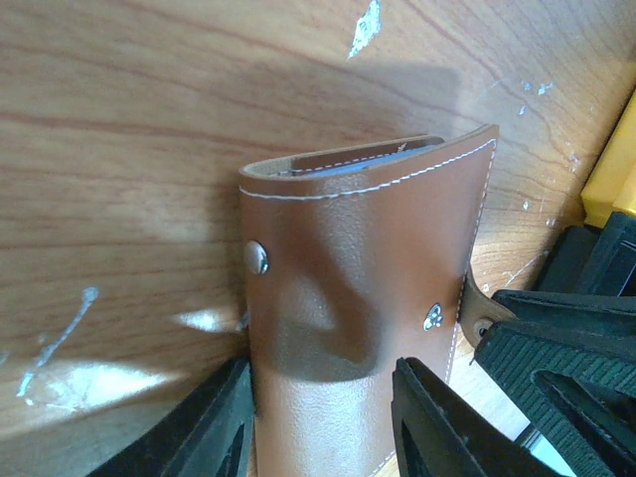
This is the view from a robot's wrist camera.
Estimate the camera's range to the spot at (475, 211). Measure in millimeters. 109 millimeters or so.
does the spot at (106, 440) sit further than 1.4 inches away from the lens yes
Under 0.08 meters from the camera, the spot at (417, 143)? no
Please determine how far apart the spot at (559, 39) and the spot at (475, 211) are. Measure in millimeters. About 103 millimeters apart.
